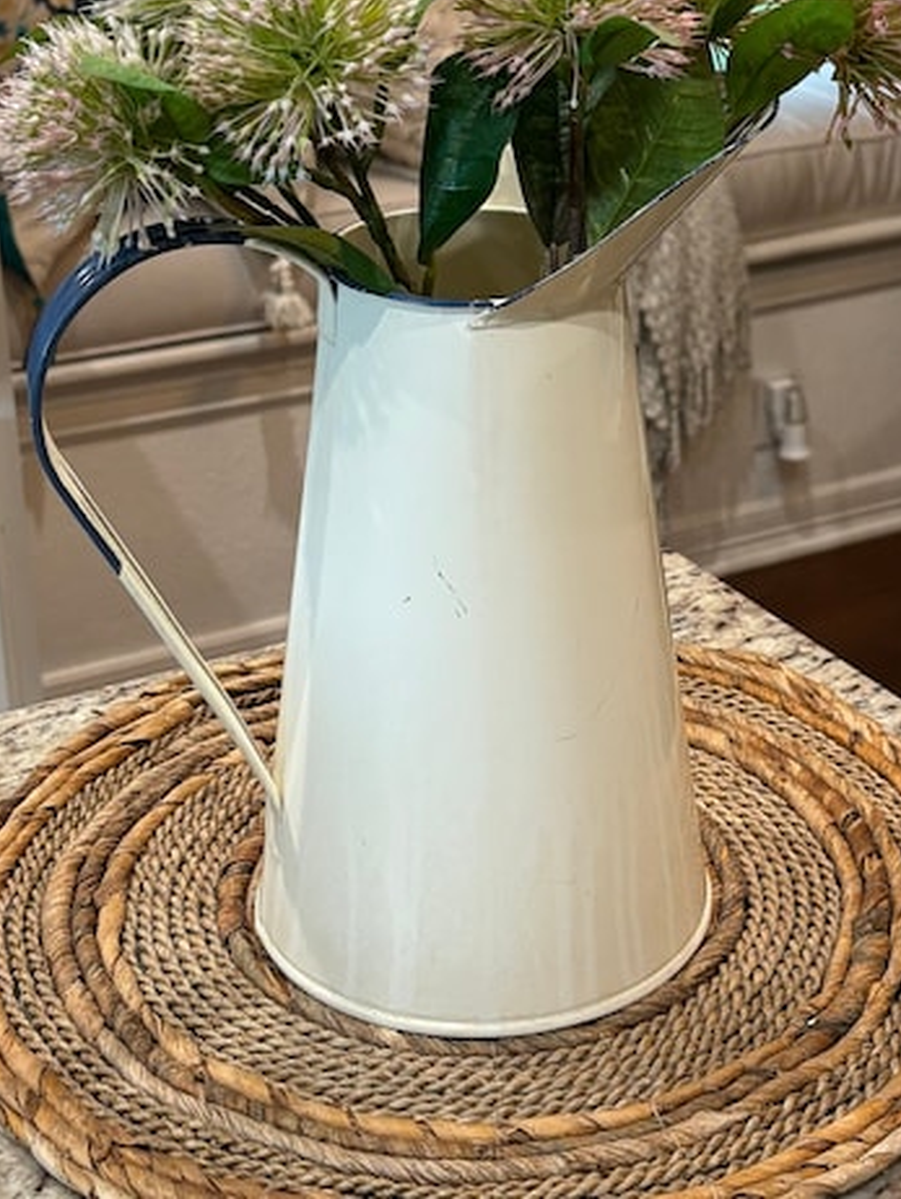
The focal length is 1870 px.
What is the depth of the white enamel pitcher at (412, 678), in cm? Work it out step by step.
Opposite edges: (370, 296), (370, 1023)
True size ≈ 22.2 cm
Size in the image = 1023 - 296 = 727 px
Distance = focal length · true size / size in the image = 1870 · 22.2 / 727 = 57.1 cm
